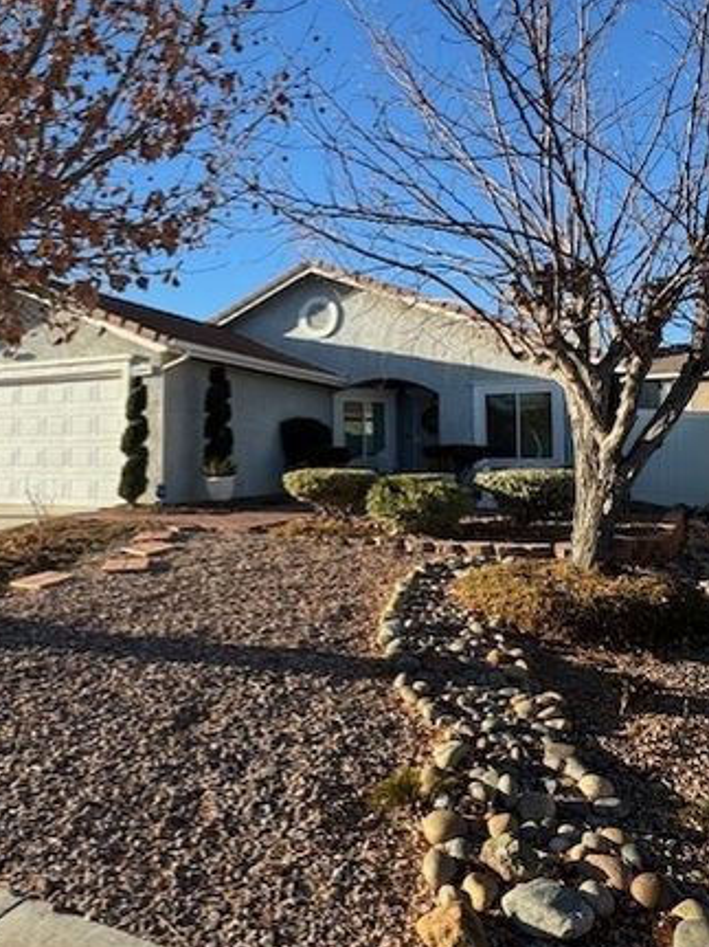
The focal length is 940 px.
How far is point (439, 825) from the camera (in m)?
3.45
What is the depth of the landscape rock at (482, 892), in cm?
306.6
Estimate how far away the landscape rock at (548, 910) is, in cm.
293.0
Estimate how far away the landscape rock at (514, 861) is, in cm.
322.4
